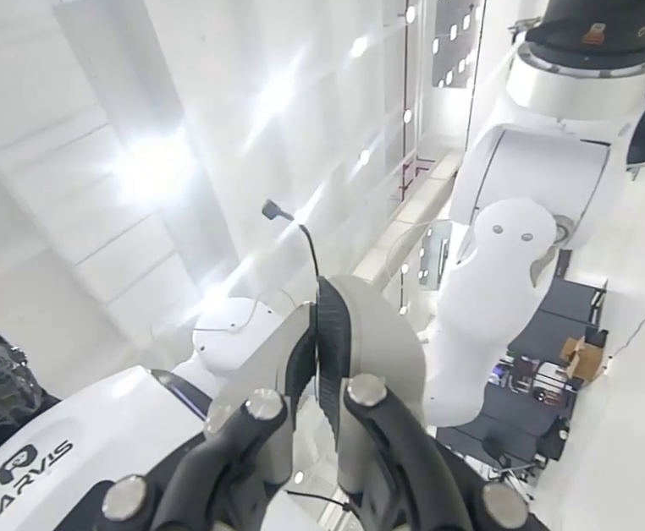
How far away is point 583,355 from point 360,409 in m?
4.94

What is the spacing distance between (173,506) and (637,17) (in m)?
0.31

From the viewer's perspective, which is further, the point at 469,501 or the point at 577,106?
the point at 577,106

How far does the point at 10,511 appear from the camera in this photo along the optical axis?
0.27 metres

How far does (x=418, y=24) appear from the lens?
21.260 feet

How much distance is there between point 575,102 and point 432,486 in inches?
10.99

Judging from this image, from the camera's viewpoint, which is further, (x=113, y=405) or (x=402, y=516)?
(x=113, y=405)

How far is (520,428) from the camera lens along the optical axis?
4.91m

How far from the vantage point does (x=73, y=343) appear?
4428 mm

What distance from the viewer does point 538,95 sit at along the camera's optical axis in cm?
26.6

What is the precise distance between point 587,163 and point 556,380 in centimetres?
534.6

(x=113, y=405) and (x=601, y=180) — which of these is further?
(x=113, y=405)

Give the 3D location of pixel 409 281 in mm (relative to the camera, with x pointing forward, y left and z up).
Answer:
(7406, -1677, -382)

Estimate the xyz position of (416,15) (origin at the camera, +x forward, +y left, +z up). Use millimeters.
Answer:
(6430, -1472, 3910)

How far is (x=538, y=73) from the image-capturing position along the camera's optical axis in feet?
0.85

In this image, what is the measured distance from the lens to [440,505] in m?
0.06

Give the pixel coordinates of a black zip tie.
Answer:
(311, 247)

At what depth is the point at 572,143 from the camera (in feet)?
0.91
